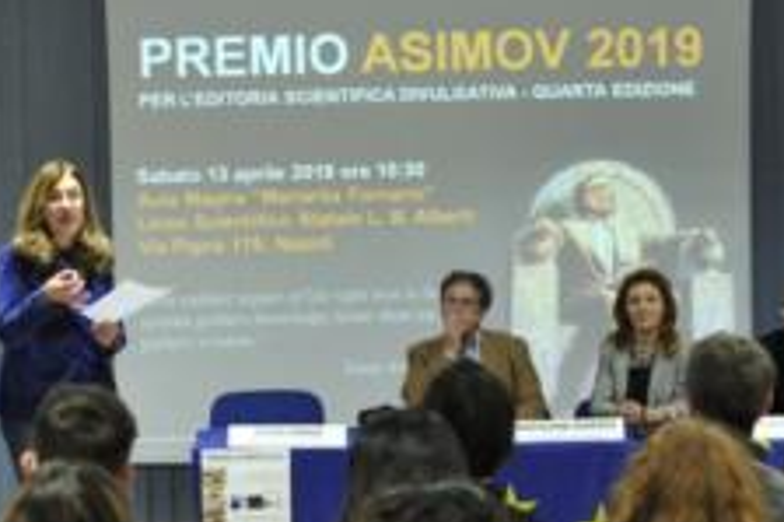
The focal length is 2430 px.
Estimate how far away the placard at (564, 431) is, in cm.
828.3
